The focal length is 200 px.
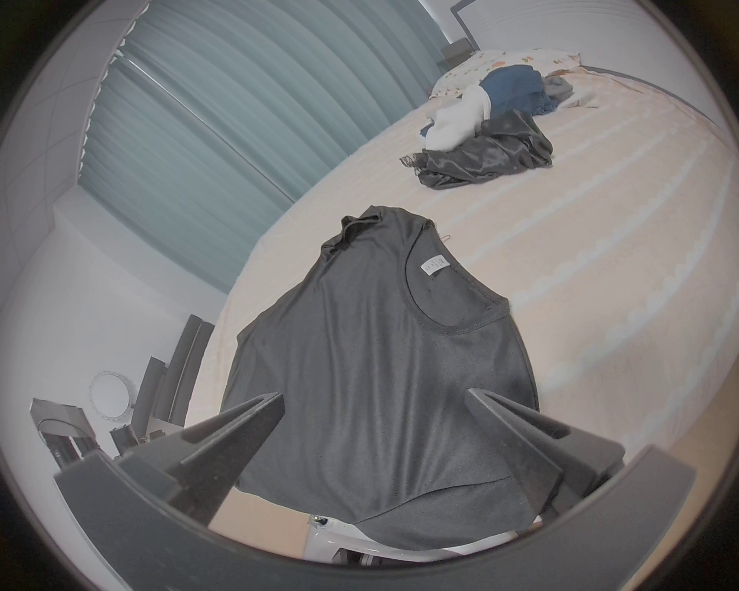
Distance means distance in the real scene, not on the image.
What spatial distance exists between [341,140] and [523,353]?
1.651 m

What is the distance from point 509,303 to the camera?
166mm

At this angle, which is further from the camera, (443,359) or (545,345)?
(443,359)

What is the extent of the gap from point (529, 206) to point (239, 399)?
623 millimetres

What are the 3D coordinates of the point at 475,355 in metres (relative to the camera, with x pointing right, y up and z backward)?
(0.094, -0.053, -0.160)

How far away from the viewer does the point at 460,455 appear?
0.123m

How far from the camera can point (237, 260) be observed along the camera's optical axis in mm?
1908

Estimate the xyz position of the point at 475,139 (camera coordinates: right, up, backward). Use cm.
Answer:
(17.9, 26.3, -25.8)

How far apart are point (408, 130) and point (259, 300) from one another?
2.830ft

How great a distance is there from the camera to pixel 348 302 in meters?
0.310

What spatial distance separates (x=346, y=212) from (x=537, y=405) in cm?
54.7

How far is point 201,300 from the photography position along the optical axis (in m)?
1.947

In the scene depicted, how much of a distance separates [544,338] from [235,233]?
2210 mm

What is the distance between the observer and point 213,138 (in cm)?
103.2

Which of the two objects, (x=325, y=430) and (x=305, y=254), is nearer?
(x=325, y=430)

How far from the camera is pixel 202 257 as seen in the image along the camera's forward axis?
1.782 meters

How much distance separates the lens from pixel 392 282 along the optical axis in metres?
0.272

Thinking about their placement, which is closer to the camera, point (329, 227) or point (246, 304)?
point (329, 227)

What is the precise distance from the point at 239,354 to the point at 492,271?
594 millimetres

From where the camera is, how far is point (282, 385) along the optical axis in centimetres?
30.1

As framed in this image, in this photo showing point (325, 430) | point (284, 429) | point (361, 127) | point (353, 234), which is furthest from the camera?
point (361, 127)

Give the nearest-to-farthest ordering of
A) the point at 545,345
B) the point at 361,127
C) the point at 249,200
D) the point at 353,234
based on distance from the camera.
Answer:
the point at 545,345 < the point at 353,234 < the point at 361,127 < the point at 249,200

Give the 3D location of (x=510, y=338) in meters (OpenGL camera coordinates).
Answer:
(0.122, -0.036, -0.148)
